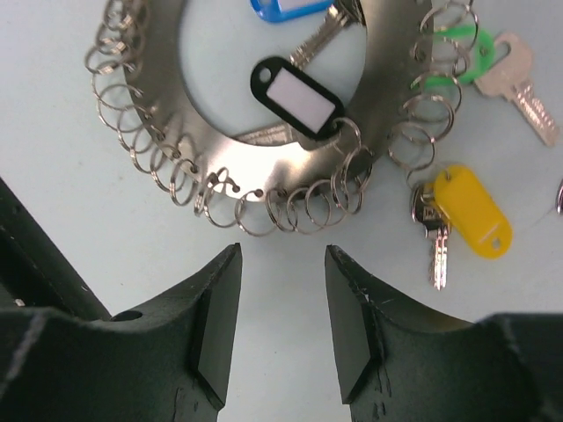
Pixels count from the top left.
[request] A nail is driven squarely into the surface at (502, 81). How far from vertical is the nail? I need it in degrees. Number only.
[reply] 2
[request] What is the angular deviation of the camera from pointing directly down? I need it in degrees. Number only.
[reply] 13
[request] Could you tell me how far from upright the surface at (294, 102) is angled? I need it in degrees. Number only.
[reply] 87
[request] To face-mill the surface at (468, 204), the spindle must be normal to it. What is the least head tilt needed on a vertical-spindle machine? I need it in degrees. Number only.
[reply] 8
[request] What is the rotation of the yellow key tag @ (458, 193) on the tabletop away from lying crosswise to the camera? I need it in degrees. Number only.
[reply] 51
